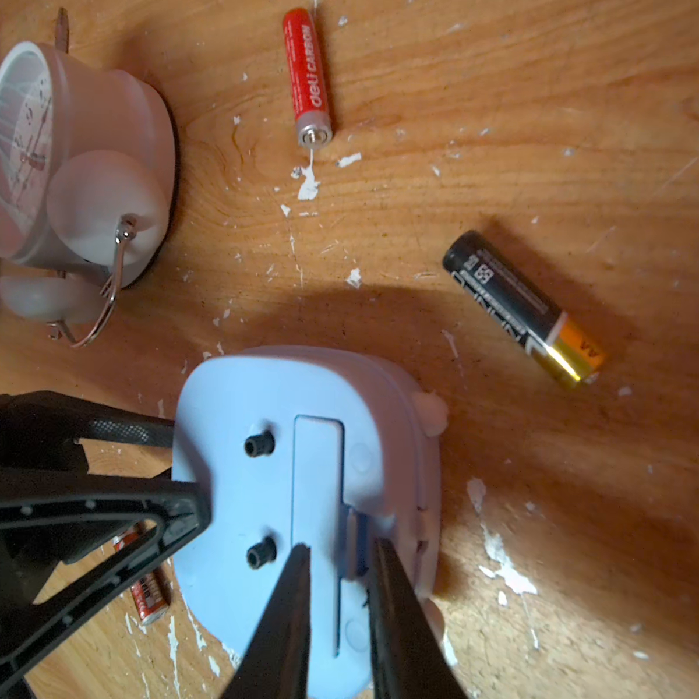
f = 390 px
| object length the black-and-gold battery near (x=531, y=318) (cm) | 4.9 |
| estimated depth of the red battery near (x=302, y=42) (cm) | 14.9 |
| the red battery near (x=302, y=42) / the black-and-gold battery near (x=531, y=318) distance (cm) | 12.8 |
